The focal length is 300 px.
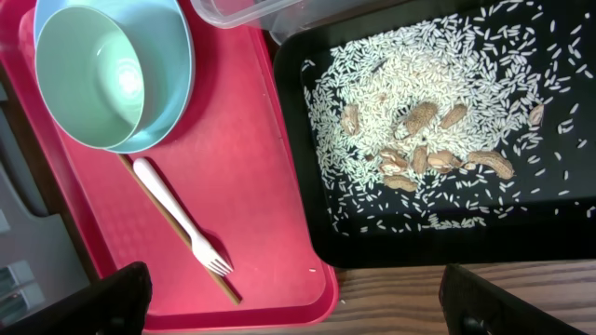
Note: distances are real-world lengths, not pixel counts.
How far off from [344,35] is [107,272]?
1.281 feet

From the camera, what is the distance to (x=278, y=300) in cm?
32.2

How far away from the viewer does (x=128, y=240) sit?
14.40 inches

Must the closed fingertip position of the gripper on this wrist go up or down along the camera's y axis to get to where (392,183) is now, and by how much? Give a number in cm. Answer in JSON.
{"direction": "up", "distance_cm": 2.1}

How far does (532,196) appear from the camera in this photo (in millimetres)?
228

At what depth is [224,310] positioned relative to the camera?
348 mm

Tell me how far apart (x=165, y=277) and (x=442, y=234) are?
31.2 cm

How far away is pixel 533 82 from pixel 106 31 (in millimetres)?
357

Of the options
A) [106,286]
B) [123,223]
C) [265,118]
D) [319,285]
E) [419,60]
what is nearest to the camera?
[106,286]

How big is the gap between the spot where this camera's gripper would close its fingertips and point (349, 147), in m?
0.177

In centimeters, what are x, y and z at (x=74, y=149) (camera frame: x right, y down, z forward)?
(-25.9, -2.0, 35.3)

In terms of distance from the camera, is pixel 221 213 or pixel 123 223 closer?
pixel 221 213

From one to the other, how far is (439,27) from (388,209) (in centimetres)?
14.8

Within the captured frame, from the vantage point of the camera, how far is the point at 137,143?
30.7 centimetres

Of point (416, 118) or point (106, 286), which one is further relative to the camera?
point (416, 118)

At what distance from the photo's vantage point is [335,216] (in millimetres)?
279

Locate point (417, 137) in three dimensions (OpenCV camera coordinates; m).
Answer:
(0.096, -0.023, 0.237)

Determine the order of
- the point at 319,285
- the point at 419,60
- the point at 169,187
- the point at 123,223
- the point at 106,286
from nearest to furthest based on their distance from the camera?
the point at 106,286 → the point at 419,60 → the point at 319,285 → the point at 169,187 → the point at 123,223

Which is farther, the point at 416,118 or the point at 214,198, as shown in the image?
the point at 214,198

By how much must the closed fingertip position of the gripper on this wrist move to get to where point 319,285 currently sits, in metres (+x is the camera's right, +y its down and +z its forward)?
(0.025, 0.084, 0.208)

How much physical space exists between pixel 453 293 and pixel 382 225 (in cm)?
18.4

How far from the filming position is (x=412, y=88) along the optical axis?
0.231 m

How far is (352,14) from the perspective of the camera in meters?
0.202

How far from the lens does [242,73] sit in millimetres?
270

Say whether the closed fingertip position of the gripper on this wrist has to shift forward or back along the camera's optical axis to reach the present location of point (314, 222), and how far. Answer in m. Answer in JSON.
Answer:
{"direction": "forward", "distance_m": 0.161}

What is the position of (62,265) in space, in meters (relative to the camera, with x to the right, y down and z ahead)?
(-0.296, 0.126, 0.380)

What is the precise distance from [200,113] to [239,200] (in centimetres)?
9.4
